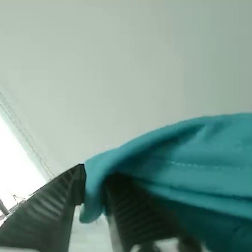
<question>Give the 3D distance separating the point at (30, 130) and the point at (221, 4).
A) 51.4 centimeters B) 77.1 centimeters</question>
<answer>A</answer>
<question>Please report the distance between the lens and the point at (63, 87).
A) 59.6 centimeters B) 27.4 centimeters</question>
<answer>A</answer>
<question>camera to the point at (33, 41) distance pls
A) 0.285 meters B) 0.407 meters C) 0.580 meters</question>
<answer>C</answer>
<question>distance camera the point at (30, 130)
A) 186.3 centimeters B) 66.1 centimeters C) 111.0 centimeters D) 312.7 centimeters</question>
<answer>B</answer>
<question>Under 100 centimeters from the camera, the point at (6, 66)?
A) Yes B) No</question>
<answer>A</answer>
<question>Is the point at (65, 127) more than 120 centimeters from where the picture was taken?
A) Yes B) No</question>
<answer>B</answer>
